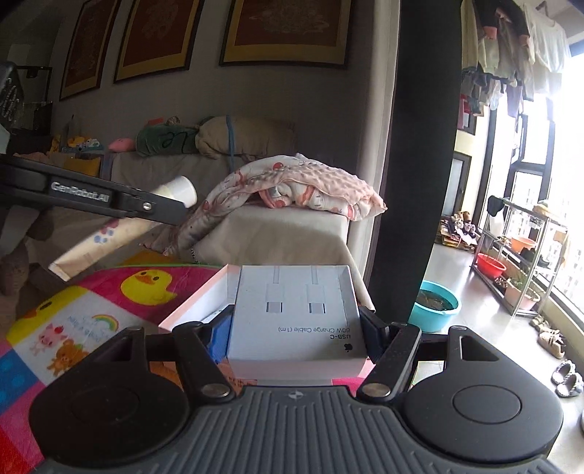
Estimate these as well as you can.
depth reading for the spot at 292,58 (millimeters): 1146
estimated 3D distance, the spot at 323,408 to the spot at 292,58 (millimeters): 1472
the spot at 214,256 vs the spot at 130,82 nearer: spot at 214,256
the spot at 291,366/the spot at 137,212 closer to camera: spot at 291,366
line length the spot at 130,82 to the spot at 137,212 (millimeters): 1917
